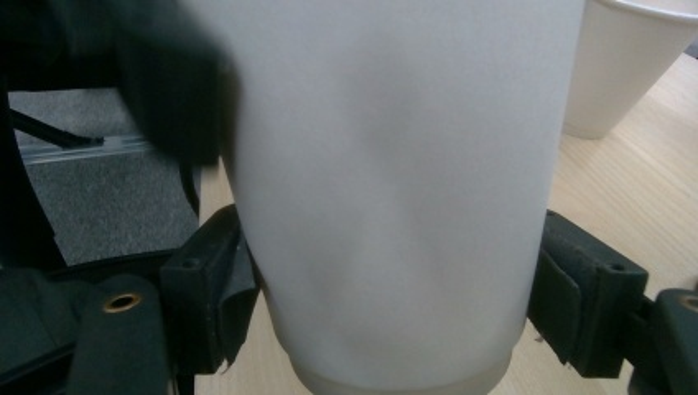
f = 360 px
In this image, the depth of the surface at (522, 283) is roughly 73 mm.
In this image, the depth of the surface at (211, 247) is roughly 71 mm.
In this image, the depth of the surface at (124, 344) is roughly 53 mm.
In this image, the depth of the surface at (628, 331) is roughly 67 mm.
